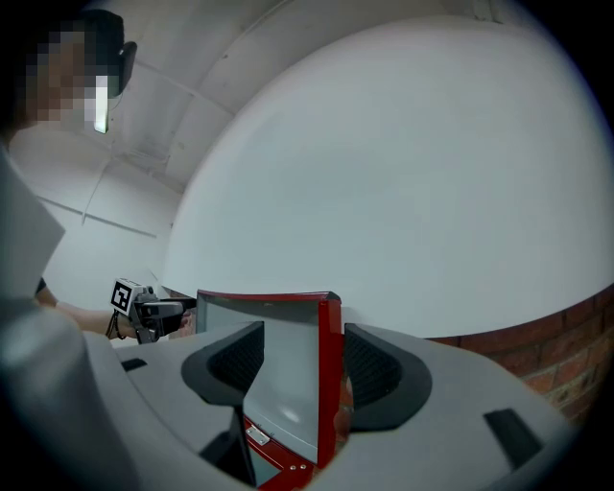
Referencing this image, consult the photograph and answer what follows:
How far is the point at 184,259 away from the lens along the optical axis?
23.66 inches

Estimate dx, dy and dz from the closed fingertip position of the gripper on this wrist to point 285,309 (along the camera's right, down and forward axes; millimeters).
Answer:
(-15, 9, 31)

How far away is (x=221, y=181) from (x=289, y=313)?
596 mm

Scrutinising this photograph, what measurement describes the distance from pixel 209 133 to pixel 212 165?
3.499 ft

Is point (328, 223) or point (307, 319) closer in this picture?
point (307, 319)

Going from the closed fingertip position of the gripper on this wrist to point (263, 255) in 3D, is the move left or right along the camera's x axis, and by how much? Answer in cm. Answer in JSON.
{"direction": "left", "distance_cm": 6.1}

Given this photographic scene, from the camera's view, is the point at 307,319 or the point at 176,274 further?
the point at 176,274

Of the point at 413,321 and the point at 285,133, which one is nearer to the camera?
the point at 413,321

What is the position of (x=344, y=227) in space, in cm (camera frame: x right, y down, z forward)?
(4.1, -2.1, 15.4)

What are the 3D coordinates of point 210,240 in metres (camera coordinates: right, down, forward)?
(-0.294, -0.021, 0.396)

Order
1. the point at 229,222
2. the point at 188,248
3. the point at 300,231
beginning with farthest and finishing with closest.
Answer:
the point at 188,248 > the point at 229,222 > the point at 300,231

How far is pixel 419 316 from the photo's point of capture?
0.305 ft

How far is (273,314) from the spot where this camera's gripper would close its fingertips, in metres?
0.05

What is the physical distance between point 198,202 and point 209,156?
0.78 m

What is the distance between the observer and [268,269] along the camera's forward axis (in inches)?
8.15

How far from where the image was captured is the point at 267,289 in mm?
198

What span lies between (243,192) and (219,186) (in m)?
0.27

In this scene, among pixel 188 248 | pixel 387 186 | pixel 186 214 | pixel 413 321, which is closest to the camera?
pixel 413 321

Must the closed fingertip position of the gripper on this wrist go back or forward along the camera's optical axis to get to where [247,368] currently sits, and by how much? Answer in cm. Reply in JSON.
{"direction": "back", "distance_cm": 3.8}

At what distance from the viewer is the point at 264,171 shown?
298mm

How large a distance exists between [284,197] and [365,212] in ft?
0.45

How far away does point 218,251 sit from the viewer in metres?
0.34

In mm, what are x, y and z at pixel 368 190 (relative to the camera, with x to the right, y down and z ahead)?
(68, -62, 147)

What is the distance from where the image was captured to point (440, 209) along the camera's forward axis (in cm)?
10.1

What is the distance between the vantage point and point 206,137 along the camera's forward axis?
1312mm

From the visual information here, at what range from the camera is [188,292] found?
0.45 metres

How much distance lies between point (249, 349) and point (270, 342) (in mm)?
100
